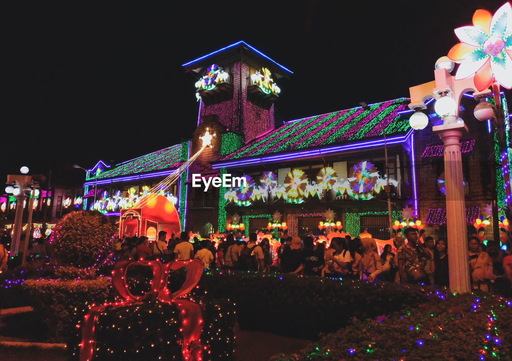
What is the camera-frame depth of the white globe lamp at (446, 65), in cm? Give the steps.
Opposite edges: (436, 61), (454, 66)
Actual size across the view ≈ 28.8 cm
Size in the image = √((454 − 436)² + (66 − 61)²) = 19 px
Focal length ≈ 370 px
Distance from the camera = focal length × actual size ÷ size in the image = 370 × 28.8 ÷ 19 = 560.8 cm
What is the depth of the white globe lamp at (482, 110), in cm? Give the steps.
Opposite edges: (473, 111), (494, 111)
Actual size across the view ≈ 27.8 cm
Size in the image = 494 − 473 = 21 px
Distance from the camera = focal length × actual size ÷ size in the image = 370 × 27.8 ÷ 21 = 489.8 cm
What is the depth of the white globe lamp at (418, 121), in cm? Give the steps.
Opposite edges: (409, 120), (428, 120)
Actual size across the view ≈ 30.2 cm
Size in the image = 428 − 409 = 19 px
Distance from the camera = focal length × actual size ÷ size in the image = 370 × 30.2 ÷ 19 = 588.1 cm
